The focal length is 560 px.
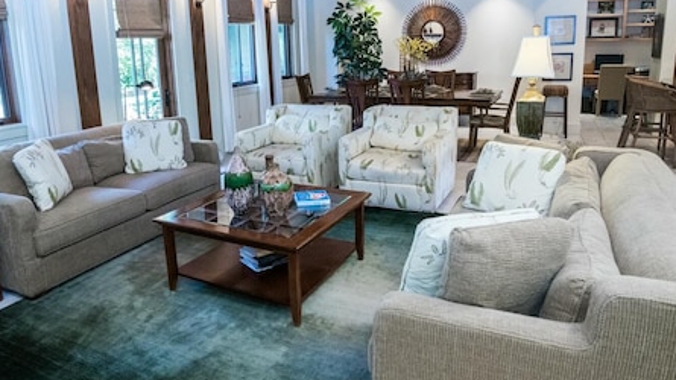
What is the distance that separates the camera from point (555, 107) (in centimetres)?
921

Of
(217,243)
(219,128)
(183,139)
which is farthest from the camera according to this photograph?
(219,128)

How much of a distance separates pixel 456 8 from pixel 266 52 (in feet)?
11.0

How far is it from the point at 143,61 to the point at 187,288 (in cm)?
358

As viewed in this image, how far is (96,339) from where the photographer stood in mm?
2776

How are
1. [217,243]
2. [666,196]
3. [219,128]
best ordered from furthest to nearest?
[219,128]
[217,243]
[666,196]

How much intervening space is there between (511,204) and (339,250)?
1075 mm

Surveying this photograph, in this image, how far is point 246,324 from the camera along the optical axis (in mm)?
2917

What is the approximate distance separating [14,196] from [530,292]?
2.88 meters

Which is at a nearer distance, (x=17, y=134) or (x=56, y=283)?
(x=56, y=283)

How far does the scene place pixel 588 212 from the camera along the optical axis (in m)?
2.40

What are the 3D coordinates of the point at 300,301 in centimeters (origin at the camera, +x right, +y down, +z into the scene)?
(-20, 57, 287)

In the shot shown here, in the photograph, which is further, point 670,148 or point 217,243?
point 670,148

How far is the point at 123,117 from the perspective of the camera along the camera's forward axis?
5.68 metres

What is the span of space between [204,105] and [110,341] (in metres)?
4.47

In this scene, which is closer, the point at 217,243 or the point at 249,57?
the point at 217,243

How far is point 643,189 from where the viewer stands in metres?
2.43

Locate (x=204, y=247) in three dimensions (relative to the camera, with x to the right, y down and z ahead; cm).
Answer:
(-97, 41, 399)

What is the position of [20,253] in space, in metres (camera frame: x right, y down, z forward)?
(-1.82, 0.36, 3.12)

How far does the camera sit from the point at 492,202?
3.23 metres

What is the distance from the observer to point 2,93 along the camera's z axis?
14.7 feet

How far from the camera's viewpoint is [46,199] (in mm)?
3486

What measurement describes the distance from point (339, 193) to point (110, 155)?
1913 millimetres
